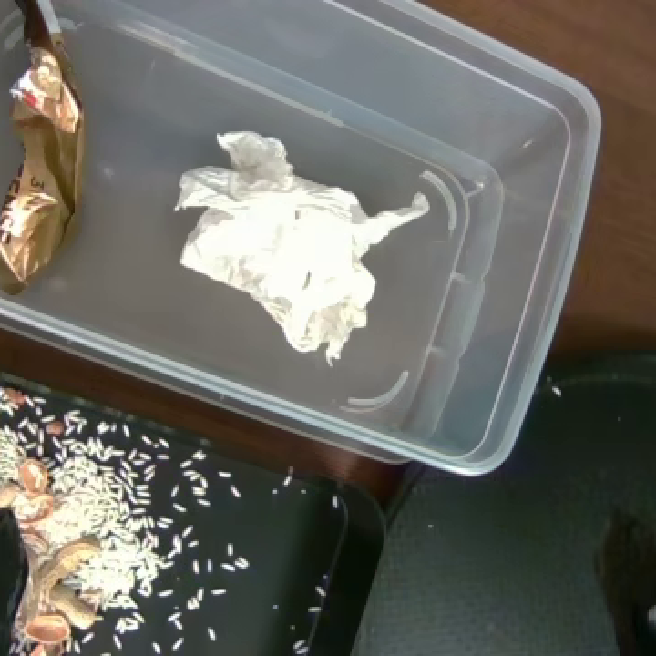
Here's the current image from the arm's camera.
- lateral correction for the white tissue @ (281, 239): left
- left or right the gold-brown wrapper: left
- gripper tip distance to the black tray @ (305, 527): 24.4 cm
- depth of the white tissue @ (281, 239): 29.7 cm
- depth of the gold-brown wrapper: 28.9 cm
